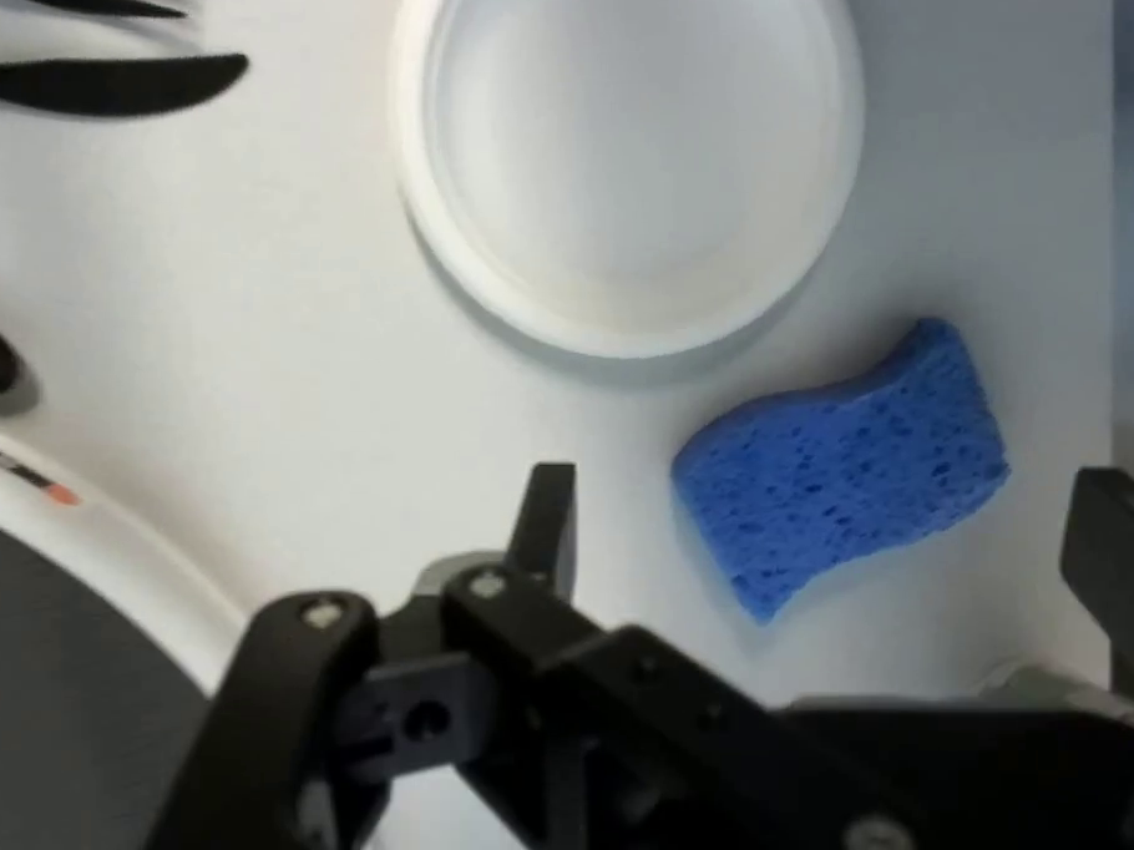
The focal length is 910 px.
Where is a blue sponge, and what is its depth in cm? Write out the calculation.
Location: (841, 467)
Edge pixels: (705, 539), (984, 394)
Apparent size = √((984 − 705)² + (539 − 394)²) = 314 px
Physical size ≈ 11.2 cm
Distance from the camera = focal length × physical size / apparent size = 910 × 11.2 / 314 = 32.5 cm
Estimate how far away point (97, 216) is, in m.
0.263
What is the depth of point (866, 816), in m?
0.070
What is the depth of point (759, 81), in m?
0.301
